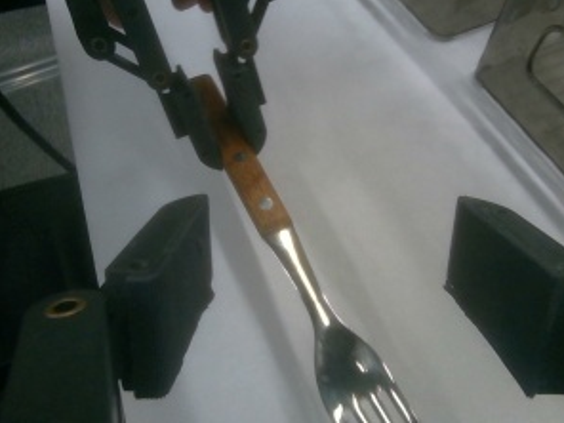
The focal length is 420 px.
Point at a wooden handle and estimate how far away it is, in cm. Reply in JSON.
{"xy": [256, 189], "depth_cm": 16.4}
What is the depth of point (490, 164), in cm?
22.7
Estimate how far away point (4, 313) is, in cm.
22.5
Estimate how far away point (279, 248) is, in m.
0.159
